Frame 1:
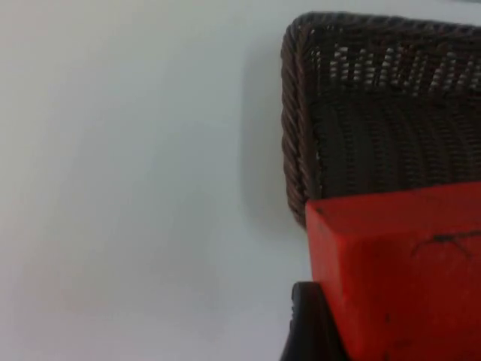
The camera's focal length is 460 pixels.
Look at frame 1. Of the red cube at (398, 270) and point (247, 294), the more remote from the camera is point (247, 294).
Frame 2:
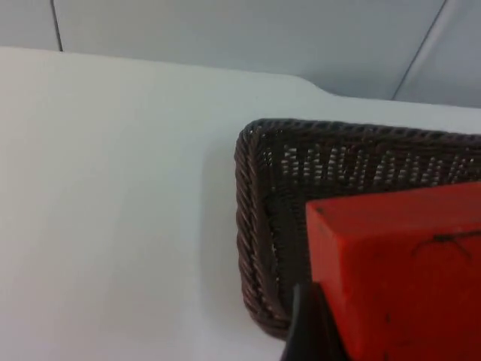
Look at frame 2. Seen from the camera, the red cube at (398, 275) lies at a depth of 8 cm.
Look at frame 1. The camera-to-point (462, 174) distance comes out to 37 cm.
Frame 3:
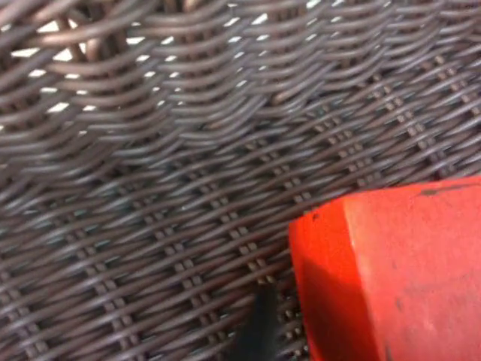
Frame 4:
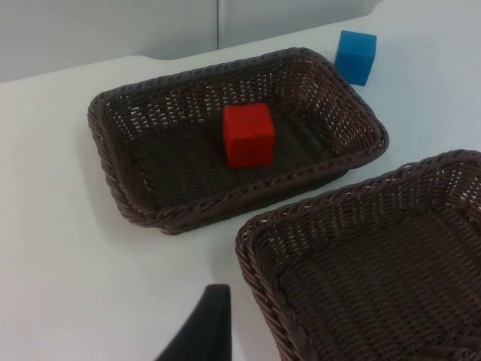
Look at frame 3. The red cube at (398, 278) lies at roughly 9 cm from the camera.
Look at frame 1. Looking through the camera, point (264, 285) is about 33 cm away.
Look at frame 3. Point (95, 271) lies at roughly 13 cm from the camera.
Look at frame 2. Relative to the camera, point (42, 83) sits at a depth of 48 cm.
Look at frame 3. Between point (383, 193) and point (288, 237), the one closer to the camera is point (383, 193).
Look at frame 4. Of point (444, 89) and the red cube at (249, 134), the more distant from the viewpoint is point (444, 89).
